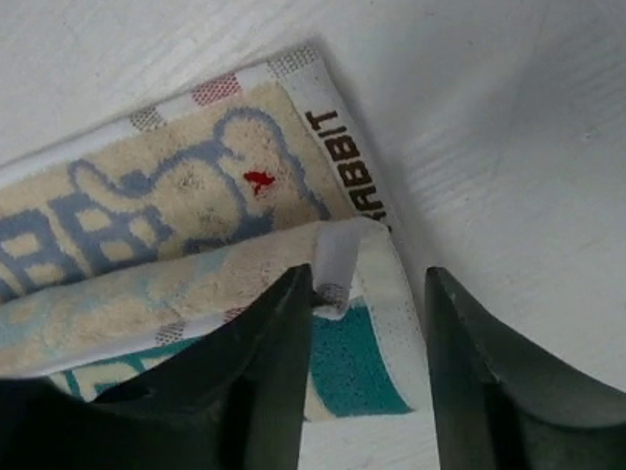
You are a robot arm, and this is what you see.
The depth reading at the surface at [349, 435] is 24.8 cm.
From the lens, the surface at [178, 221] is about 21.4 cm away.
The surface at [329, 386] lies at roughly 20.6 cm from the camera.
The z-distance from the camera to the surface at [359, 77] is 16.7 cm.
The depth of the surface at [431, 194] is 17.9 cm.
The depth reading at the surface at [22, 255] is 24.6 cm.
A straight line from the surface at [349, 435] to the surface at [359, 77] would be 14.9 cm long.
